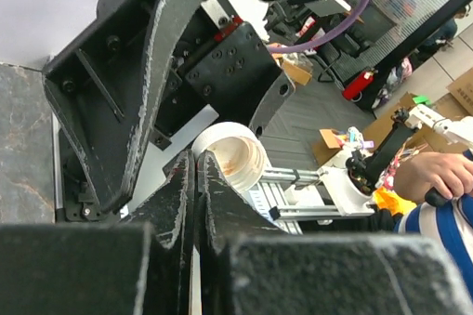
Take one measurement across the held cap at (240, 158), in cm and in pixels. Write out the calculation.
Actual size: about 2.9 cm
Endpoints: (207, 128), (261, 176)
Apparent size = sqrt((261 - 207)^2 + (176 - 128)^2) = 72 px
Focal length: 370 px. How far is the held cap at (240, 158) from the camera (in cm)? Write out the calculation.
Distance = focal length * actual size / apparent size = 370 * 2.9 / 72 = 14.9 cm
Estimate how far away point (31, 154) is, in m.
0.644
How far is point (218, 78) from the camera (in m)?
0.223
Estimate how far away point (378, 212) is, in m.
1.018
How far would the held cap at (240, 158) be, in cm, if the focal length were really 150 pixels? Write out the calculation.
Distance = focal length * actual size / apparent size = 150 * 2.9 / 72 = 6.0 cm
